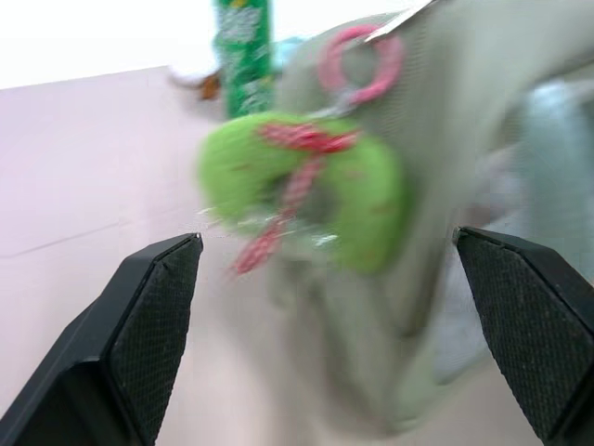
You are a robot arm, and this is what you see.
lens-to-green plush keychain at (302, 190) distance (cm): 11.7
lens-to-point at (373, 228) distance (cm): 11.0
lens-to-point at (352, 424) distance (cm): 16.5
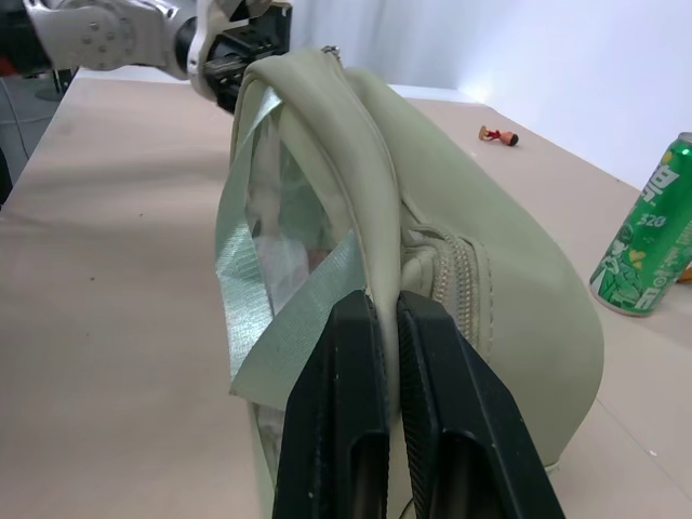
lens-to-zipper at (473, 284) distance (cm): 10.5
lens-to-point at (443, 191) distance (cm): 12.2
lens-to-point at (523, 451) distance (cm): 6.0
